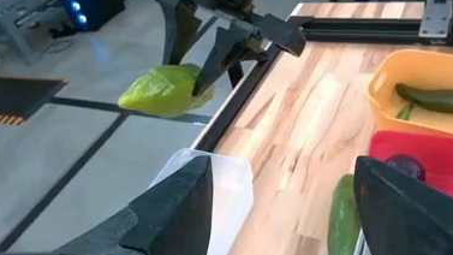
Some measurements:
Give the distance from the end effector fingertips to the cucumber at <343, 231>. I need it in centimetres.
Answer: About 36.9 centimetres
